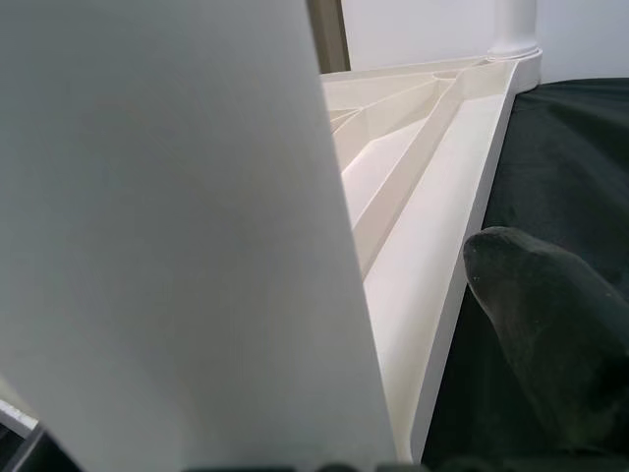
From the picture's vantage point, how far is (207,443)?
2.41 inches

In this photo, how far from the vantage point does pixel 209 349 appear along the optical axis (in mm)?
59

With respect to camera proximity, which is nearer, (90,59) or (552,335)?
(90,59)

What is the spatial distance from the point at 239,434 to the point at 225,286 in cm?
2.5

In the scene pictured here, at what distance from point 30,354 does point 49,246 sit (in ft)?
0.050

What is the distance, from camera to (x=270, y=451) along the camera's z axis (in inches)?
2.68

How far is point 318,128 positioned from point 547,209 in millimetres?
234

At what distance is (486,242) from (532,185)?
222 millimetres

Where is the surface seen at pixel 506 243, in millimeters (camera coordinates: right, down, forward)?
(41, 2, 84)

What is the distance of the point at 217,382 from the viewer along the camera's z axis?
6.0 cm

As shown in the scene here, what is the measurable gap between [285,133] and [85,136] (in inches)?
1.06

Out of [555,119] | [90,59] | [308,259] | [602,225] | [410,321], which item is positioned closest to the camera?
[90,59]

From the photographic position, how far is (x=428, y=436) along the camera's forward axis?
0.395 feet

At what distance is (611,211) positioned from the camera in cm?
23.9

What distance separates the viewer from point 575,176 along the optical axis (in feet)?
0.931

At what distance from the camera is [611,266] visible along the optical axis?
0.192 metres

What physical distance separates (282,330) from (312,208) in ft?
0.069

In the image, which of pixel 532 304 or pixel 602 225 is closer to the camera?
pixel 532 304

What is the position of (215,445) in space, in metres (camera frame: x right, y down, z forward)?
(-0.016, 0.034, 0.062)

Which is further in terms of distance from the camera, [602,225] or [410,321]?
[602,225]

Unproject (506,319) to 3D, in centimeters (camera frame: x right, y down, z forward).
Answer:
(3.9, 1.8, 8.0)

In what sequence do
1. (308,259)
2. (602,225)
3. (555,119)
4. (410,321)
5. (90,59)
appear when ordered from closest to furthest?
(90,59)
(308,259)
(410,321)
(602,225)
(555,119)

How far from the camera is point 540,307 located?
72mm
